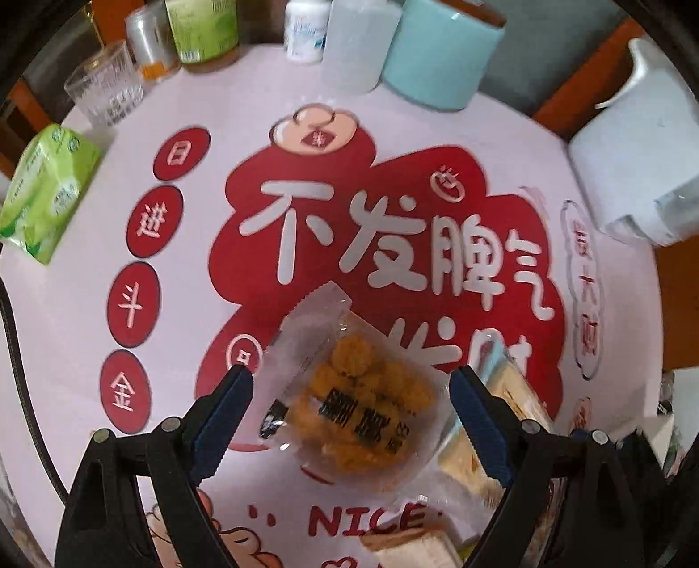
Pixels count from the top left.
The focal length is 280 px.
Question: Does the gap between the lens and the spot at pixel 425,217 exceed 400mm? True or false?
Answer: false

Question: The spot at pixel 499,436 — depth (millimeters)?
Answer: 64mm

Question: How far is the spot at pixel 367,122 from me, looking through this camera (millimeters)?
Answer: 226mm

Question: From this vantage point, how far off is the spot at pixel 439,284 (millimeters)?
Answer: 199mm

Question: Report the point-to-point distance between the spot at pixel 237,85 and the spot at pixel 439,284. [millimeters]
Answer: 281mm

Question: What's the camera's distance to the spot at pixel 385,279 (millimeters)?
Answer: 192mm

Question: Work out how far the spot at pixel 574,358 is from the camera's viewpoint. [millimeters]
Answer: 212mm

